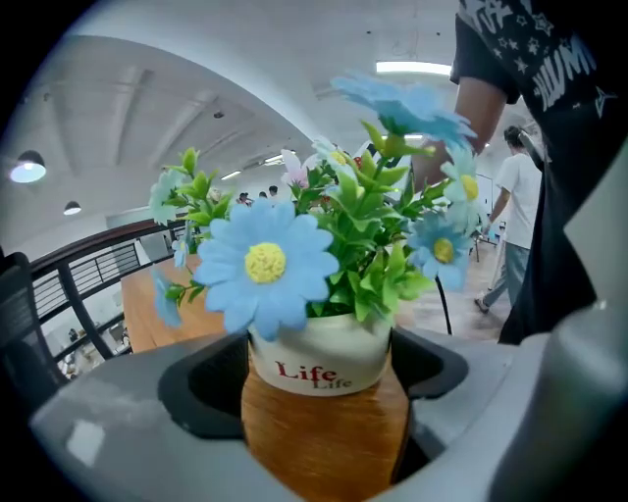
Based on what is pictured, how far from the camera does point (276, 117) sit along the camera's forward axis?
4.553ft

